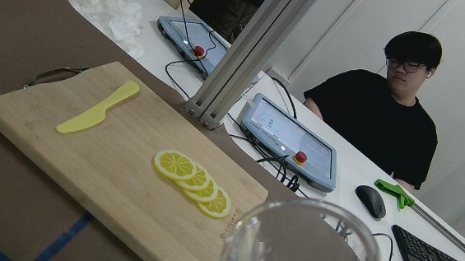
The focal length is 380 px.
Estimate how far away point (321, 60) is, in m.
2.54
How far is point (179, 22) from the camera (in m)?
1.15
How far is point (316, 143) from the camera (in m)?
1.11
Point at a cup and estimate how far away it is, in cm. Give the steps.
Position in the image: (299, 247)
Edges: (223, 247), (378, 247)
Span in the image = 378 - 223 = 155 px
Physical span ≈ 8.4 cm
Distance from the camera = focal length * physical span / span in the image = 380 * 8.4 / 155 = 20.6 cm
